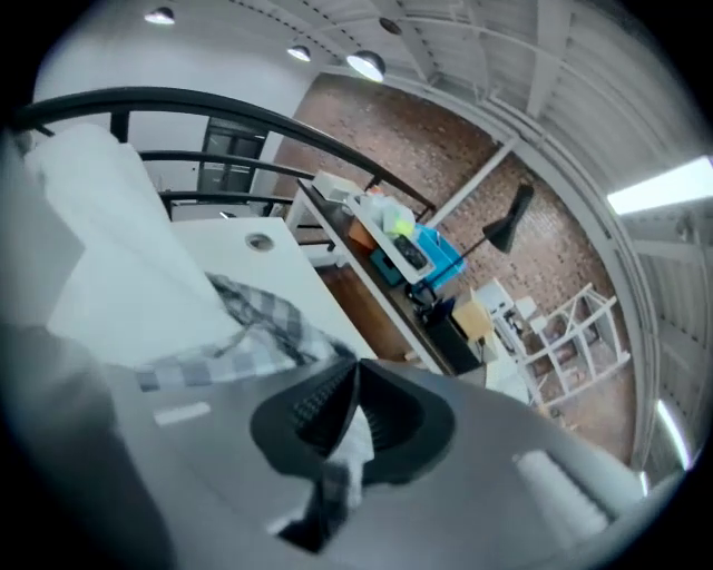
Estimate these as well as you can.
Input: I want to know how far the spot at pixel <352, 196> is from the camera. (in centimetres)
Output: 56.8
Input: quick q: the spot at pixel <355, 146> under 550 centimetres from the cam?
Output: Yep
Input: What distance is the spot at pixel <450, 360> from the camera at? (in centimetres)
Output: 46.3
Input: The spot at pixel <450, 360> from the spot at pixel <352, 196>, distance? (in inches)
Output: 25.3
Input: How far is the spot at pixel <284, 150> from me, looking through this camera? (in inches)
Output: 181.7
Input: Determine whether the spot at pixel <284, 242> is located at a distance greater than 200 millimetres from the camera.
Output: Yep
